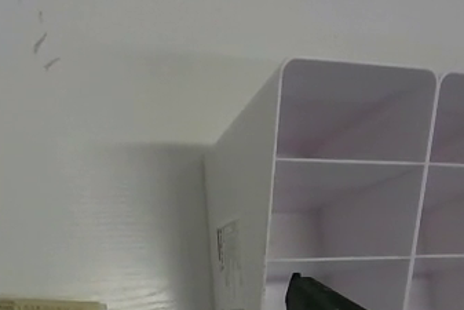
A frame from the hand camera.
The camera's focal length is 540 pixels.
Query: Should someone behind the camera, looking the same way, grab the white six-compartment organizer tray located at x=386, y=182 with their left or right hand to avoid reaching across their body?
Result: right
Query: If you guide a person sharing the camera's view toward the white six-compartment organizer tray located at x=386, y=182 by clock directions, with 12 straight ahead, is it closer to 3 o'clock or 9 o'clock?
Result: 3 o'clock
